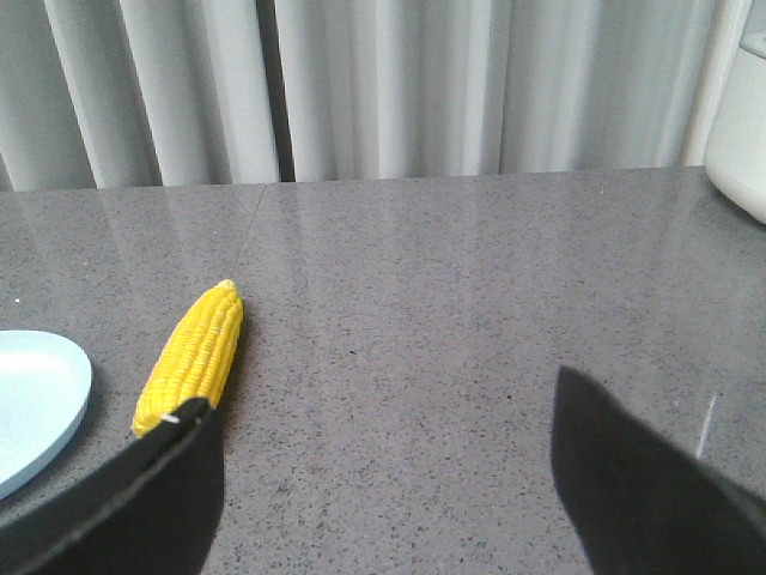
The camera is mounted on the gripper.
- Does the plate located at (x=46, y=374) appear on the left or right relative to the tool tip?
- left
- What distance along the pointing axis separates the jaws from the corn?
- 0.245 m
- find the forward offset of the plate from the fingertips along the gripper's pointing direction
- 0.295 m
- side-to-side offset of the corn from fingertips
- left by 0.128 m
